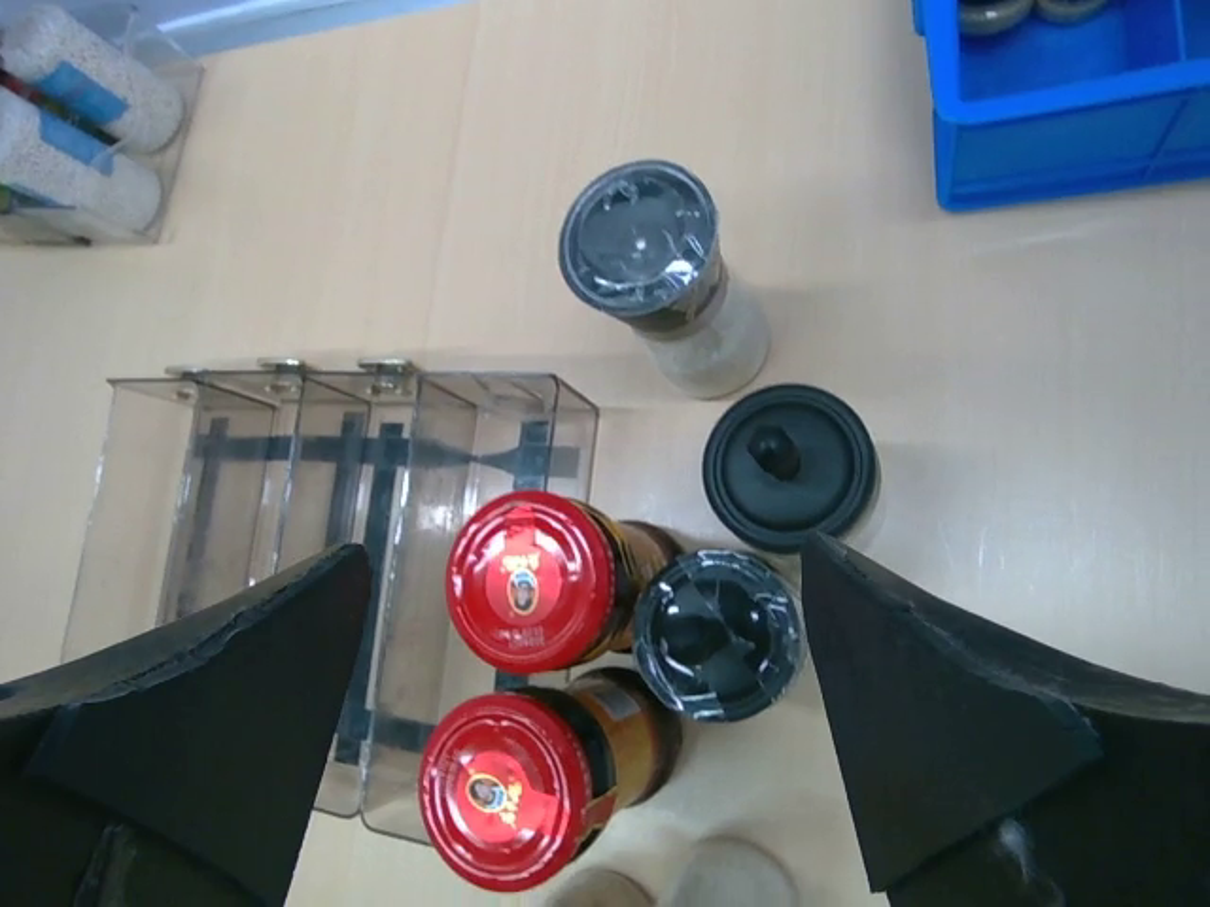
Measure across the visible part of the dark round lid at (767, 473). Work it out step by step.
True size ≈ 6.1 cm
Edges: (707, 495), (871, 438)
Apparent size = √((871 - 707)² + (495 - 438)²) = 174 px
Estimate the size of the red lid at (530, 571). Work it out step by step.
True size ≈ 6.3 cm
Edges: (530, 492), (530, 671)
Apparent size = 671 - 492 = 179 px
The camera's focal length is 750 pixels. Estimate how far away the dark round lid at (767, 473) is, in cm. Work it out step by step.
Distance from the camera = focal length × true size / apparent size = 750 × 6.1 / 174 = 26.3 cm
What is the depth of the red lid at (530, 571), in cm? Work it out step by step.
Distance from the camera = focal length × true size / apparent size = 750 × 6.3 / 179 = 26.4 cm
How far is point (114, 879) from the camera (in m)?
0.074
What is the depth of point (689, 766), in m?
0.363
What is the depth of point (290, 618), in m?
0.113
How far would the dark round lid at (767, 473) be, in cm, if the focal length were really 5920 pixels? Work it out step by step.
Distance from the camera = focal length × true size / apparent size = 5920 × 6.1 / 174 = 207.5 cm
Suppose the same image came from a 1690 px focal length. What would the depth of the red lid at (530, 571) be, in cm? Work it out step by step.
Distance from the camera = focal length × true size / apparent size = 1690 × 6.3 / 179 = 59.5 cm
